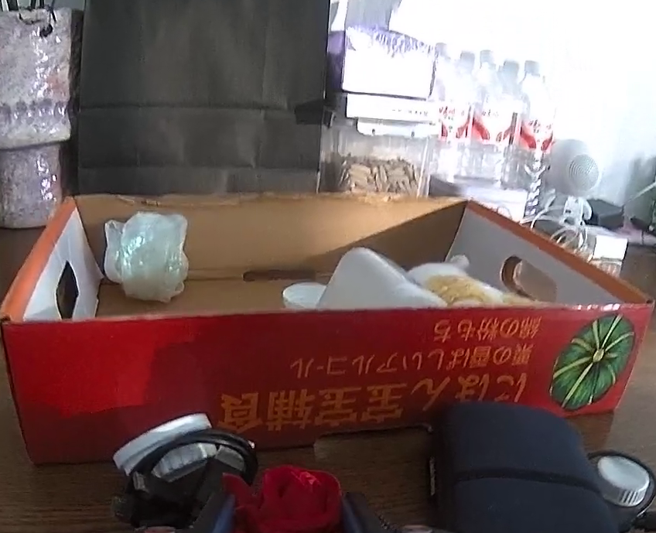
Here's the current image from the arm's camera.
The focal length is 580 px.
What's the z-distance of the spot at pixel (351, 429) from the camera, in mm? Leave out the unit. 260
depth of the spot at pixel (604, 46)
I need it in mm. Leave out the unit. 737
Which object has the greater depth, the spot at pixel (56, 158) or the spot at pixel (264, 261)? spot at pixel (56, 158)
Report the depth value at the spot at pixel (258, 120). I need it in mm. Leave out the unit. 589
In this picture, how far from the camera is the spot at pixel (29, 526), in mm? Leave out the unit. 188
What distance is the spot at pixel (324, 29) from the camera at, in mm? Leave out the unit. 562
